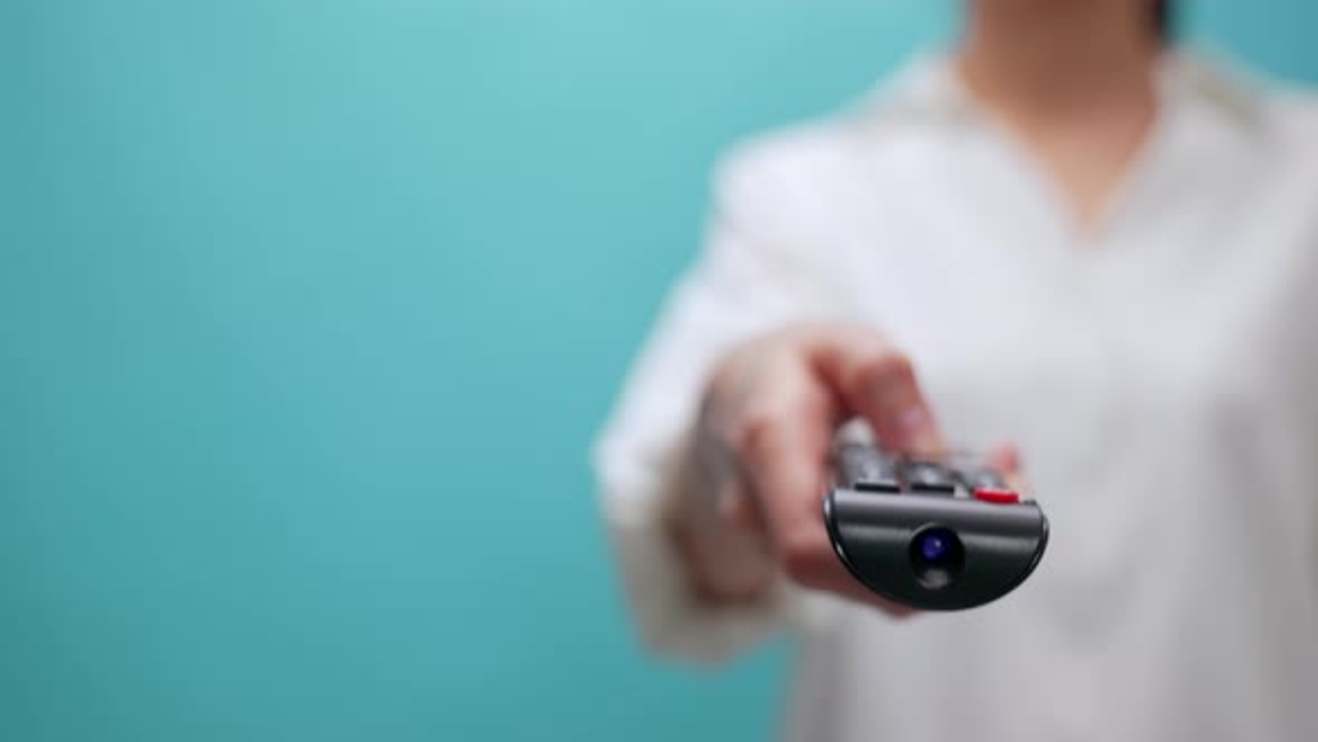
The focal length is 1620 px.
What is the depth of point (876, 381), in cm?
43.9
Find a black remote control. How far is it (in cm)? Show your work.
Location: (930, 528)
Edge pixels: (825, 497), (1037, 562)
Apparent size = sqrt((1037 - 825)^2 + (562 - 497)^2) = 222 px
Physical size ≈ 4.8 cm
Depth = focal length * physical size / apparent size = 1620 * 4.8 / 222 = 35.0 cm
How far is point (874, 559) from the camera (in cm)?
35.1
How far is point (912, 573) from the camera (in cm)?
34.9
